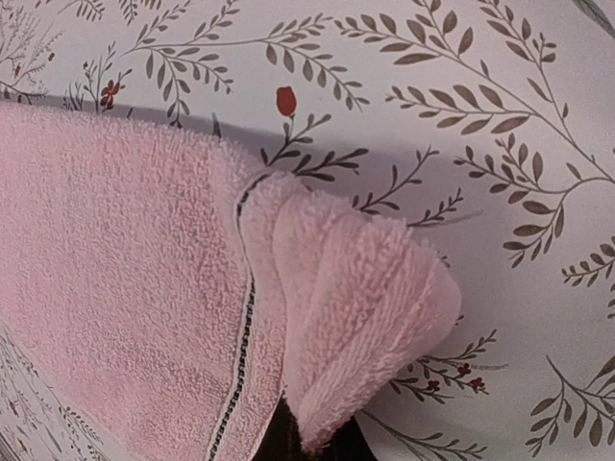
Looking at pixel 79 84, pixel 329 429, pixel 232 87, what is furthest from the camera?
pixel 79 84

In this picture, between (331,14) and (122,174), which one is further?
(122,174)

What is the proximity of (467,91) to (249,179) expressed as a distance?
0.219 feet

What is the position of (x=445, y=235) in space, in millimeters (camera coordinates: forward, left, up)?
(82, -36, -2)

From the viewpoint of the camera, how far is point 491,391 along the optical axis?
0.260 feet

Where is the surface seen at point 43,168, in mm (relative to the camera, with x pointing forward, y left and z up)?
(130, 138, 31)

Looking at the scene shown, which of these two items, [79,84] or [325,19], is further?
[79,84]

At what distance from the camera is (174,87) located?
0.105m

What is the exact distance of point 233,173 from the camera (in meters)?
0.094

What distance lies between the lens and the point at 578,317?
7.1 centimetres

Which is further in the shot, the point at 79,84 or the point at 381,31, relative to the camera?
the point at 79,84

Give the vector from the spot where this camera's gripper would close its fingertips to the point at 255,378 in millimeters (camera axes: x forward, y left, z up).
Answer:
(7, 19, 2)

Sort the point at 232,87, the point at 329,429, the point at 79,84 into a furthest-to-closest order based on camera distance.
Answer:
the point at 79,84 → the point at 232,87 → the point at 329,429

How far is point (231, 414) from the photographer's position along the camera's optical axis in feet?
0.337

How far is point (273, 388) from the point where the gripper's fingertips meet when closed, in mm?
14

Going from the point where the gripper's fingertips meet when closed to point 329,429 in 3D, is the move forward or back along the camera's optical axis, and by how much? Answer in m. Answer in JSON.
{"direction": "back", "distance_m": 0.025}

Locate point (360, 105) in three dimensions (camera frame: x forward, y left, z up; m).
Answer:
(0.087, -0.015, 0.034)

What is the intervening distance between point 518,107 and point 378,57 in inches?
1.67

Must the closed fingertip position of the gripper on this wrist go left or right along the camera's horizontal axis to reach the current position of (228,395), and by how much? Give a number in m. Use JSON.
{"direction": "left", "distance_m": 0.030}

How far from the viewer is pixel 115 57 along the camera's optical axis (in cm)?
11.5

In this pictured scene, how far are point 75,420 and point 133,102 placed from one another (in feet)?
0.619

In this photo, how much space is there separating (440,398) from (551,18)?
122mm

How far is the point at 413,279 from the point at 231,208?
0.055 meters

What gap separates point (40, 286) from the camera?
136 mm

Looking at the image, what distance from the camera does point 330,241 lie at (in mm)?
82

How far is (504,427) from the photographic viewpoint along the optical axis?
78 mm
